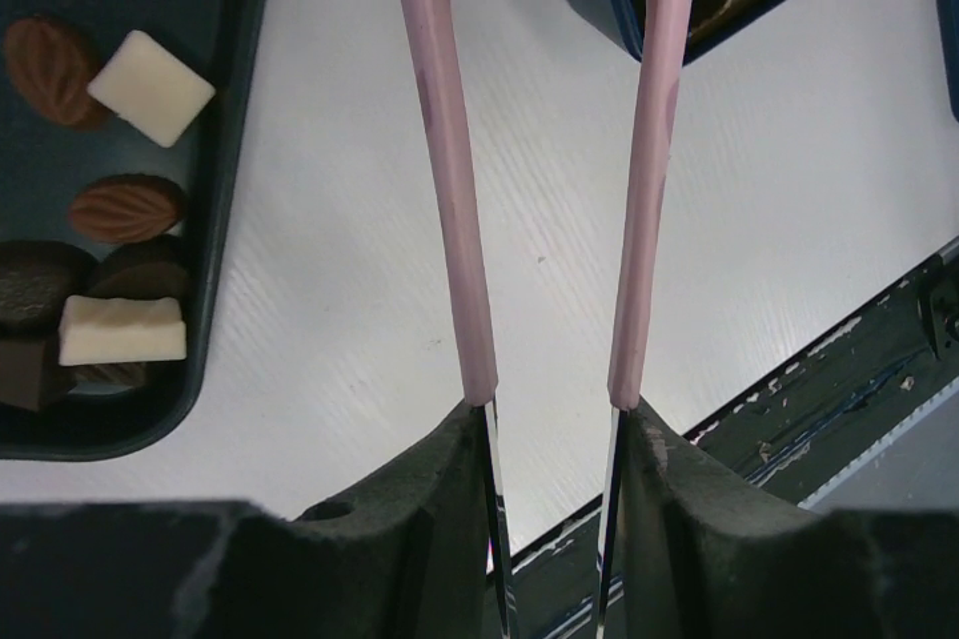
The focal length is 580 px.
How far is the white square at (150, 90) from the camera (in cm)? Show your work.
Real size ≈ 2.7 cm
Endpoints: (127, 120), (176, 57)
Size in the image = √((176 − 127)² + (120 − 57)²) = 80 px
Depth = focal length × real size / size in the image = 580 × 2.7 / 80 = 19.6 cm
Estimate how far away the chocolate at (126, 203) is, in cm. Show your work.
Real size ≈ 2.4 cm
Endpoints: (126, 175), (126, 242)
Size in the image = 242 − 175 = 67 px
Depth = focal length × real size / size in the image = 580 × 2.4 / 67 = 20.8 cm
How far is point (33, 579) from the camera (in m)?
0.031
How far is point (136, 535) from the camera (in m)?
0.033
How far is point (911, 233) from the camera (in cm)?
38.3
